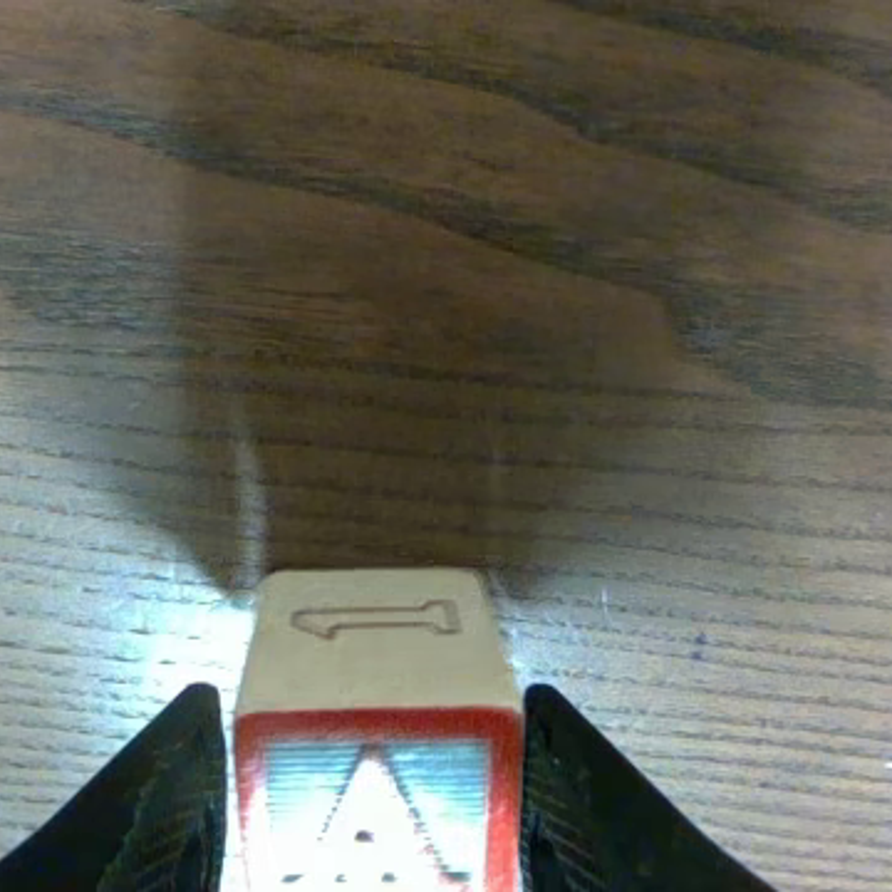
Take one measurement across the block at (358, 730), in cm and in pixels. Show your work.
Physical size: about 2.9 cm
Edges: (236, 730), (521, 730)
Size in pixels = 521 - 236 = 285 px
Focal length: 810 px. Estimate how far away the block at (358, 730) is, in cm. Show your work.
Distance from the camera = focal length * physical size / size in pixels = 810 * 2.9 / 285 = 8.2 cm
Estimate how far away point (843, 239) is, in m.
0.094
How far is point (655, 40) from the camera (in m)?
0.087
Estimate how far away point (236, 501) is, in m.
0.105
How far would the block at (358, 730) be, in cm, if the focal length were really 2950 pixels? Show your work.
Distance from the camera = focal length * physical size / size in pixels = 2950 * 2.9 / 285 = 30.0 cm
